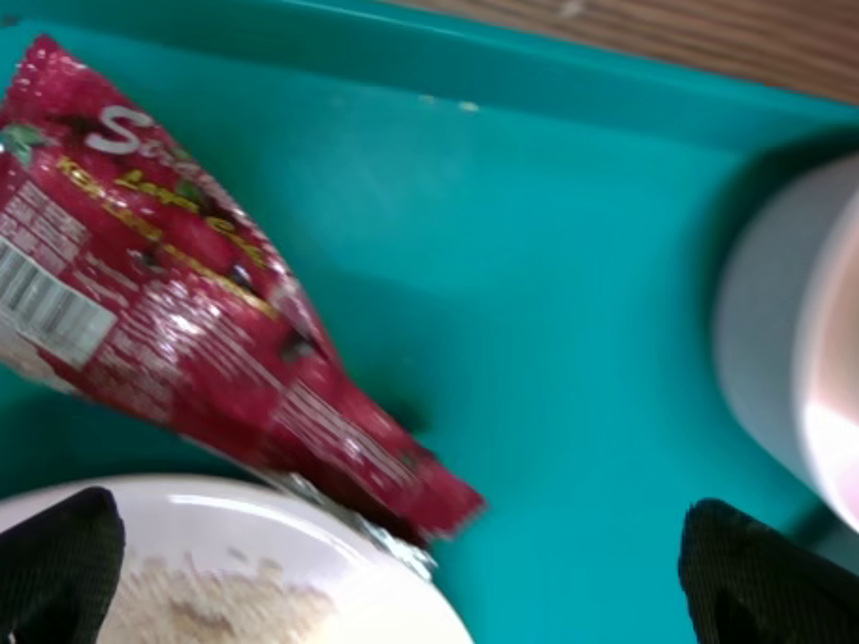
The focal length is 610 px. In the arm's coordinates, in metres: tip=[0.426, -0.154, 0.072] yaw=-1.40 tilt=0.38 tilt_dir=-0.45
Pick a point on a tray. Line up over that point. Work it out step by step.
Tray: pixel (502, 181)
Where the gripper would land: (352, 420)
Error right in the picture ≈ 0.045 m
Error up in the picture ≈ 0.057 m
Picture right, in the arm's axes = (cos(yaw), sin(yaw)) = (cos(-1.40), sin(-1.40)) = (0.170, -0.985)
Picture up, in the arm's axes = (-sin(yaw), cos(yaw)) = (0.985, 0.170)
Move = error right · picture right + error up · picture up = 0.045 · (0.170, -0.985) + 0.057 · (0.985, 0.170) = (0.064, -0.035) m
New position = tip + move = (0.426, -0.154) + (0.064, -0.035) = (0.490, -0.189) m
Distance to move = √(0.064² + (-0.035)²) = 0.073 m
Lined up before moving (within 0.02 m)? 0.073 ≥ 0.02, so no
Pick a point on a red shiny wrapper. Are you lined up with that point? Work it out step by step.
Red shiny wrapper: pixel (115, 283)
Where the gripper would land: (352, 420)
Error right in the picture ≈ -0.049 m
Error up in the picture ≈ 0.033 m
Picture right, in the arm's axes = (cos(yaw), sin(yaw)) = (cos(-1.40), sin(-1.40)) = (0.170, -0.985)
Picture up, in the arm's axes = (-sin(yaw), cos(yaw)) = (0.985, 0.170)
Move = error right · picture right + error up · picture up = -0.049 · (0.170, -0.985) + 0.033 · (0.985, 0.170) = (0.024, 0.054) m
New position = tip + move = (0.426, -0.154) + (0.024, 0.054) = (0.450, -0.100) m
Distance to move = √(0.024² + 0.054²) = 0.059 m
Lined up (within 0.02 m)? 0.059 ≥ 0.02, so no
